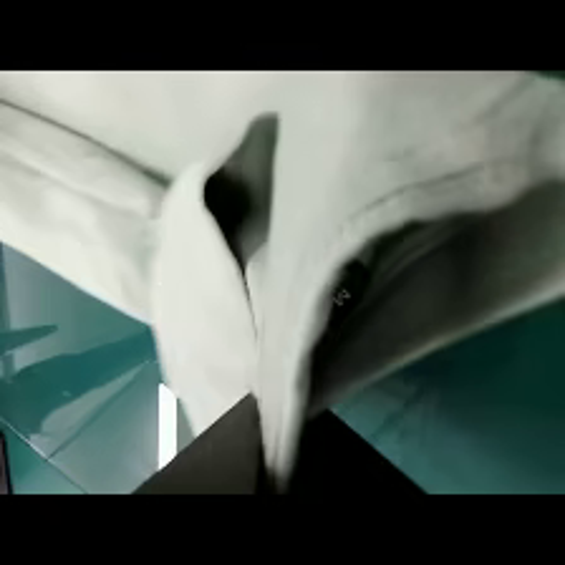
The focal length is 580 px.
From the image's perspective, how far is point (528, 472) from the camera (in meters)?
0.196

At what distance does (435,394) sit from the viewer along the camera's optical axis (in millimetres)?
205

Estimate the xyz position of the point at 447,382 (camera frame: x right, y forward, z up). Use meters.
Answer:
(0.070, 0.200, -0.024)

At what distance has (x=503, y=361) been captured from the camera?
0.188m

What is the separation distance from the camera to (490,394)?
0.194 metres

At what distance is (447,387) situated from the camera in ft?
0.660

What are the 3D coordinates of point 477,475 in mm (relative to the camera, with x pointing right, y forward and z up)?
(84, 209, -58)

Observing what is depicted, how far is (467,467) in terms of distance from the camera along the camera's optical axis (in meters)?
0.210

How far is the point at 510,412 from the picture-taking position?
19.2 cm

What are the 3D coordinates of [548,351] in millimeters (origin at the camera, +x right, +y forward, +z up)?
(94, 179, -12)

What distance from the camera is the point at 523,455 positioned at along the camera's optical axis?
19.5 centimetres

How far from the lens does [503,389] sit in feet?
0.626
